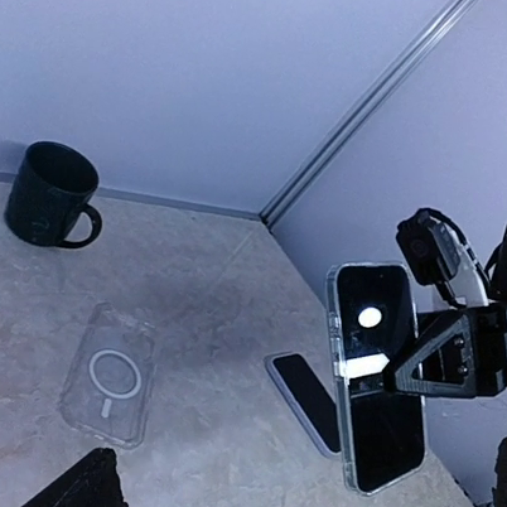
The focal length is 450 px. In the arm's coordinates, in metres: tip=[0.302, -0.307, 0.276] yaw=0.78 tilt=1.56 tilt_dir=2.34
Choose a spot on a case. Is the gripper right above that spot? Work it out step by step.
Case: pixel (110, 373)
Where the gripper would land: below the image
Offset right in the image ≈ -0.024 m
Offset up in the image ≈ 0.235 m
Image right, in the arm's axes = (cos(yaw), sin(yaw)) = (cos(0.78), sin(0.78)) = (0.711, 0.703)
Image up, in the arm's axes = (-sin(yaw), cos(yaw)) = (-0.703, 0.711)
Move = offset right × image right + offset up × image up = -0.024 × (0.711, 0.703) + 0.235 × (-0.703, 0.711) = (-0.182, 0.150) m
Goal = tip + move = (0.302, -0.307) + (-0.182, 0.150) = (0.120, -0.157) m
Distance to move = √((-0.182)² + 0.150²) = 0.236 m
Lined up (within 0.02 m)? 0.236 ≥ 0.02, so no
